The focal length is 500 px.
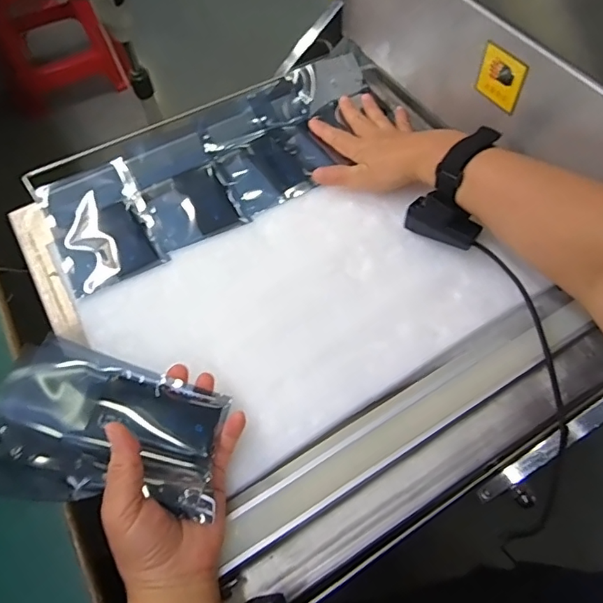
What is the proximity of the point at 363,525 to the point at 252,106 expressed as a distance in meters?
0.460

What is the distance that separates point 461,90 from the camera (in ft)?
1.643

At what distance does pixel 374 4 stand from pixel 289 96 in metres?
0.133

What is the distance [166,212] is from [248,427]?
0.250 meters

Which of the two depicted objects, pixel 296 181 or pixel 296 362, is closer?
pixel 296 362

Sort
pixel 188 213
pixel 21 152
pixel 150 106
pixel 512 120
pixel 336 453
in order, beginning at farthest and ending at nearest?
1. pixel 21 152
2. pixel 150 106
3. pixel 188 213
4. pixel 512 120
5. pixel 336 453

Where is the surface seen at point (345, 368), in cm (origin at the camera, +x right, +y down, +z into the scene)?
(3.9, 5.8, 43.5)

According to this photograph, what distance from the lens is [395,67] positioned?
22.47 inches

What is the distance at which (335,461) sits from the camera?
40.8 centimetres

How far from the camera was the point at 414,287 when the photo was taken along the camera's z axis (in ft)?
1.564

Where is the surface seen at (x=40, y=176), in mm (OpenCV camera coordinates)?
(-293, -140, 557)

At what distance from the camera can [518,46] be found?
1.360 feet

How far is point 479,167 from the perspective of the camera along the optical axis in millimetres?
431

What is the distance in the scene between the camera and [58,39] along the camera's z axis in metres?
1.851

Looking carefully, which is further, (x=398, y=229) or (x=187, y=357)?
(x=398, y=229)

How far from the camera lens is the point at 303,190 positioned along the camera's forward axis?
1.790ft

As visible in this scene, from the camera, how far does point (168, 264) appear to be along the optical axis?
1.619 ft

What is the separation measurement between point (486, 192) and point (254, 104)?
30.1 centimetres

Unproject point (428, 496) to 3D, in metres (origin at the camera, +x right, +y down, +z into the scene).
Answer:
(0.106, 0.163, 0.414)

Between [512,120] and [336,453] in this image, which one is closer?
[336,453]

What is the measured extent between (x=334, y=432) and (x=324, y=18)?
0.529 metres

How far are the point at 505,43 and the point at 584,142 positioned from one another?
0.354 ft

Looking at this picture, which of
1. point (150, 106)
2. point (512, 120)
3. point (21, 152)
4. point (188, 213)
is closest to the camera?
point (512, 120)
